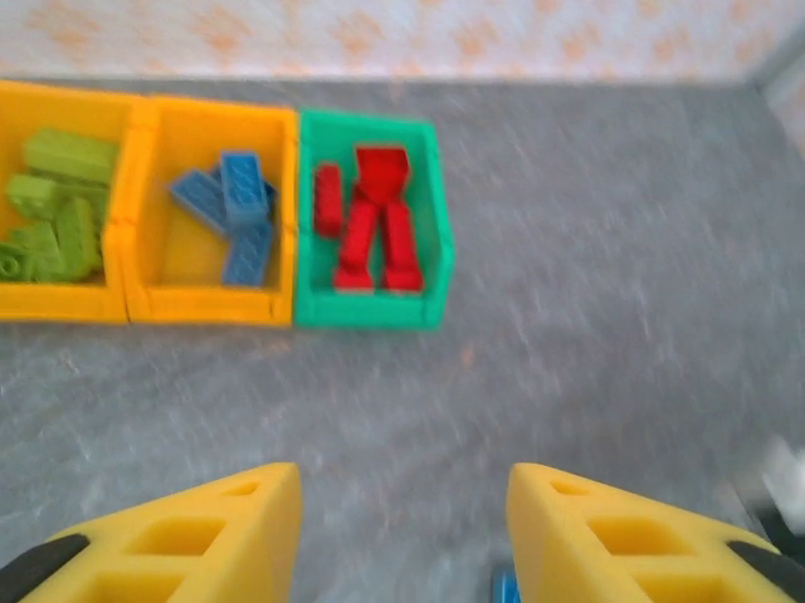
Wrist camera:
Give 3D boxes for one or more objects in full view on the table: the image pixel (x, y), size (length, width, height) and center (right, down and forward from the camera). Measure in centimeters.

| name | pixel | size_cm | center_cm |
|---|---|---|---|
| yellow plastic bin | [172, 264] | [17.6, 12.1, 8.0] | [-15.1, -6.7, 40.6] |
| green plastic bin | [325, 136] | [18.0, 12.0, 7.9] | [-3.1, -6.4, 43.3] |

